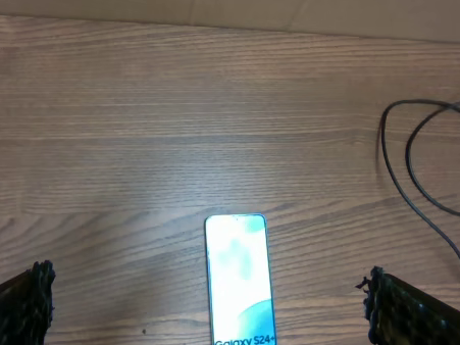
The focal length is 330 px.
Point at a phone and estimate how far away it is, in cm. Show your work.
Position in the image: (211, 285)
Edge pixels: (208, 285), (271, 281)
Apparent size = √((271 − 208)² + (285 − 281)²) = 63 px
Real size ≈ 7.6 cm
Depth = focal length × real size / apparent size = 330 × 7.6 / 63 = 39.8 cm
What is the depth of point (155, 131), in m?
0.42
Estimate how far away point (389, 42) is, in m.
0.52
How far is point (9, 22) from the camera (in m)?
0.41
